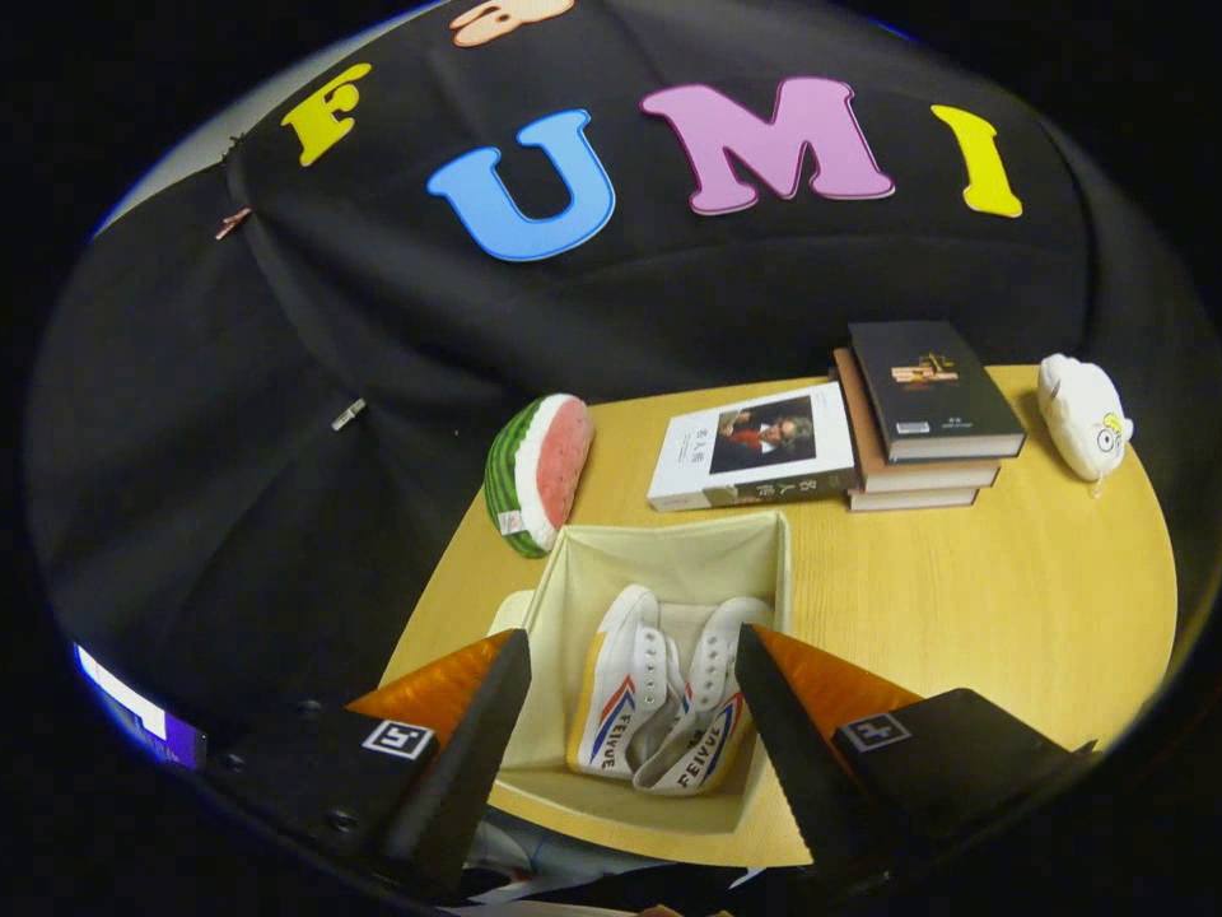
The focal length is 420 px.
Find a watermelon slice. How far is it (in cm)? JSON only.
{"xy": [541, 443], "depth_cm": 60.7}
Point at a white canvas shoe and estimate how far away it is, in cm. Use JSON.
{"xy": [632, 689], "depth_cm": 30.1}
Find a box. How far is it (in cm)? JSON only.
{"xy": [705, 562], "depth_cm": 35.4}
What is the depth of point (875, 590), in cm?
38.1
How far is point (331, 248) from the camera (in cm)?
62.7
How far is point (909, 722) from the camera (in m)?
0.064
